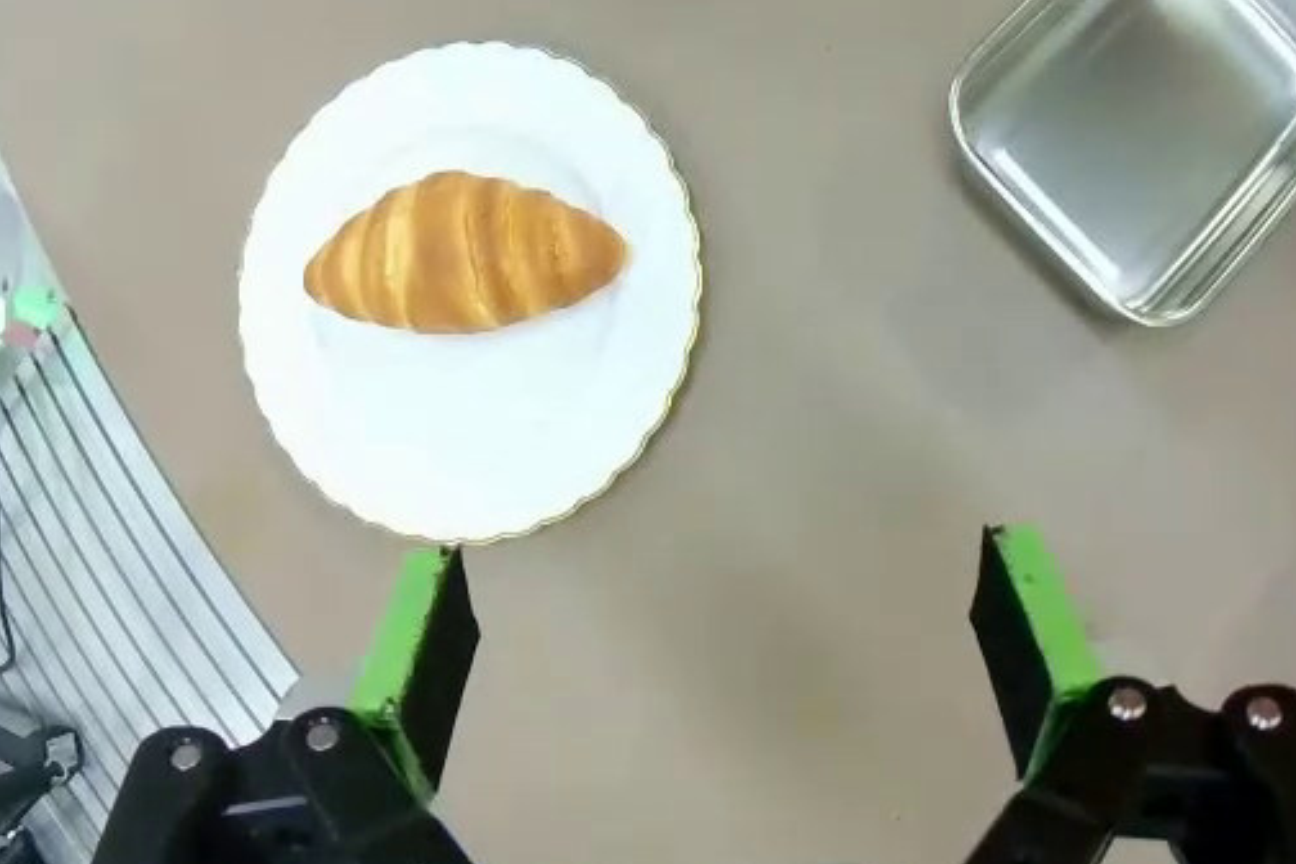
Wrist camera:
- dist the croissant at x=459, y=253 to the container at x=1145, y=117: 29.6 cm
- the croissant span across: 6.6 cm
